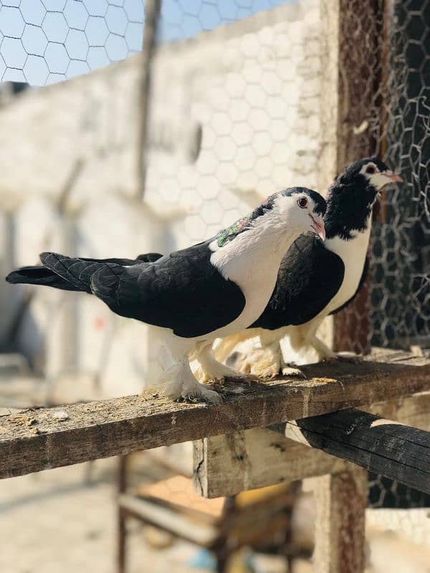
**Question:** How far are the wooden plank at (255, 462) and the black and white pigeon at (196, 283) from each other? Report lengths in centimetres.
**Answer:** 28.3cm

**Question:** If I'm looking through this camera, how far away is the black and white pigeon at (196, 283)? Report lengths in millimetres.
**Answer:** 911mm

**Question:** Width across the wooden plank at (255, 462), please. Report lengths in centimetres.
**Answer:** 6.9cm

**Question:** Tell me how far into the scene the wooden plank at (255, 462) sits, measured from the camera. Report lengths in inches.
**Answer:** 42.9in

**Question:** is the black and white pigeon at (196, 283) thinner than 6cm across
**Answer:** no

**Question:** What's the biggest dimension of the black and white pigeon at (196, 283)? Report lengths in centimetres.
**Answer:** 31.4cm

